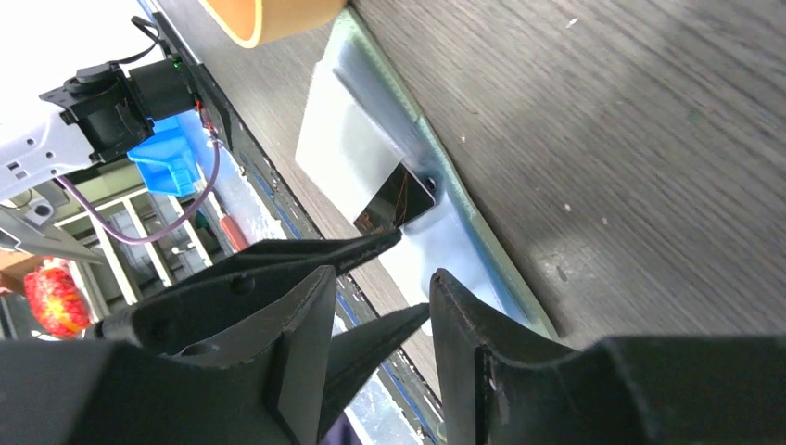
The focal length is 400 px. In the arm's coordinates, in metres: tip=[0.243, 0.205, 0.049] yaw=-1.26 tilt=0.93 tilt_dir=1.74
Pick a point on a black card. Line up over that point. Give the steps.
Black card: at (402, 199)
Where the gripper would land: (455, 232)
Gap right in the image: about -0.028 m
Gap up in the image: about 0.002 m
Image right, in the arm's axes = (cos(yaw), sin(yaw)) = (cos(-1.26), sin(-1.26)) = (0.306, -0.952)
Image up, in the arm's axes = (-sin(yaw), cos(yaw)) = (0.952, 0.306)
Move = gap right * image right + gap up * image up = -0.028 * (0.306, -0.952) + 0.002 * (0.952, 0.306) = (-0.007, 0.027) m
Goal = tip + move = (0.243, 0.205) + (-0.007, 0.027) = (0.236, 0.232) m
Distance to move = sqrt((-0.007)^2 + 0.027^2) = 0.028 m
Lined up already (within 0.02 m)? 0.028 >= 0.02, so no
